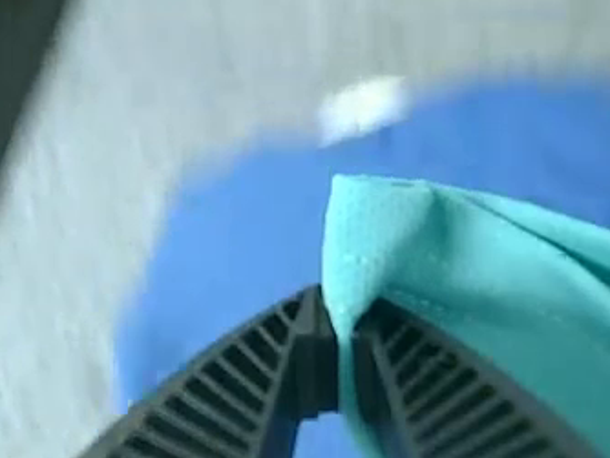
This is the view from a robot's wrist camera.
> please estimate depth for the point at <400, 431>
0.100 metres
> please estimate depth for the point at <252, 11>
0.400 metres
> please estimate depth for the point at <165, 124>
0.413 metres
